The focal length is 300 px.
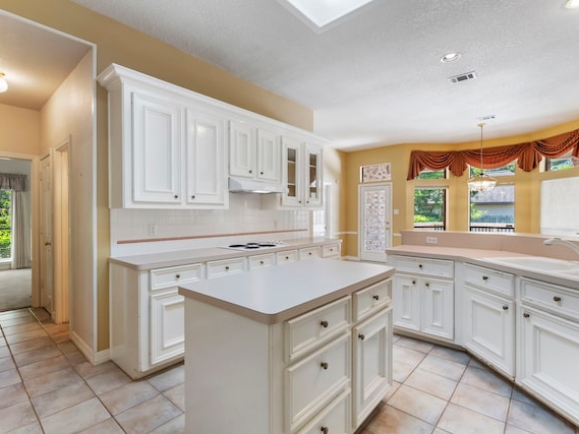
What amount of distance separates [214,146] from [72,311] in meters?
2.15

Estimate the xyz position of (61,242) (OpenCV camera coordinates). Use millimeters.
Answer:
(-2606, 290, 3404)

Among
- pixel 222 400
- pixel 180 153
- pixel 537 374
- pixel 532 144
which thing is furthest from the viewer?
pixel 532 144

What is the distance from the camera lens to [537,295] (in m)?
1.94

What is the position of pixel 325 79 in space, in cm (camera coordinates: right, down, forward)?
(43, -167, 361)

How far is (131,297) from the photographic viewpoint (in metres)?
2.27

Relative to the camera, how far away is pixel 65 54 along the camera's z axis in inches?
103

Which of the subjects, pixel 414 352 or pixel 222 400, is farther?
pixel 414 352

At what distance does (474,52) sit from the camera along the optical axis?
2.96m

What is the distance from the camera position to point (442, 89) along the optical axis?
3919 mm

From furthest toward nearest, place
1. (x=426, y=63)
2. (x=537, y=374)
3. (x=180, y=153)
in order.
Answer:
(x=426, y=63)
(x=180, y=153)
(x=537, y=374)

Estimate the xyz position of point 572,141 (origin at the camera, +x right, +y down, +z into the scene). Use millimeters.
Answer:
(4759, -1268, 5024)

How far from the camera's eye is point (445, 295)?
272 centimetres

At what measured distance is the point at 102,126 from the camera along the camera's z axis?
2.51 m

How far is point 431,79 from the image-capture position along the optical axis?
361cm

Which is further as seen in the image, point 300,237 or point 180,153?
point 300,237

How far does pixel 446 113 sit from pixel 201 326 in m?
5.05

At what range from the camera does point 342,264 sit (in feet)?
6.94

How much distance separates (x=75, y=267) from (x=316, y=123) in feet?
14.0

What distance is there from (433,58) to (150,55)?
2835 millimetres

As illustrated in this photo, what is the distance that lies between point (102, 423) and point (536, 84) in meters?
5.47

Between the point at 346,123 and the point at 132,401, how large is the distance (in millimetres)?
4973

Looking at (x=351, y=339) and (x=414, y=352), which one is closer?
(x=351, y=339)
